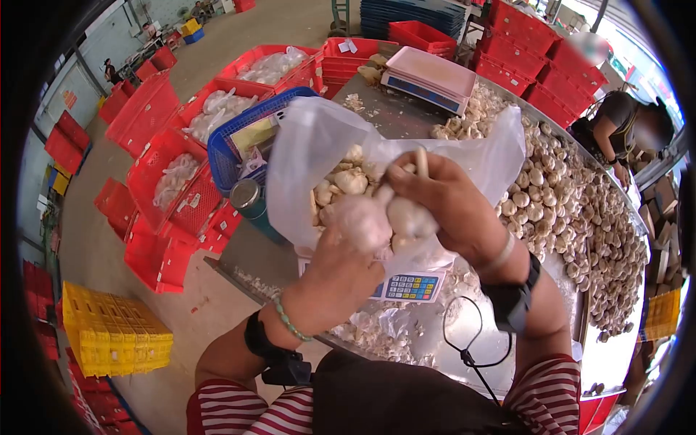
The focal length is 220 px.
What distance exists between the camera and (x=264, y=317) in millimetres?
215

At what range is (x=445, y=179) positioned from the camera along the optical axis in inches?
7.29

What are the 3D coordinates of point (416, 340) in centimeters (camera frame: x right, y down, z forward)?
(15.4, 30.8, 49.3)

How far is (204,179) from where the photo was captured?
82.5 cm

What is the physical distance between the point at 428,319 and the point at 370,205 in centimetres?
44.9

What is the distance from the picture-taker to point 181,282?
4.122 ft

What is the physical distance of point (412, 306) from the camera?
0.525 m

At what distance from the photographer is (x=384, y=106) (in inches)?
29.72

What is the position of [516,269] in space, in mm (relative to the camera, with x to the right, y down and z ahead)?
(154, 48, 169)

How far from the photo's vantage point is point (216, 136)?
1.609 ft

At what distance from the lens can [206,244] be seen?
3.212 feet

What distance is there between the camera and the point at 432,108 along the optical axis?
751mm

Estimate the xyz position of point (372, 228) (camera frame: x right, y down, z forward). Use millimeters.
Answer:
(14, 7, 185)
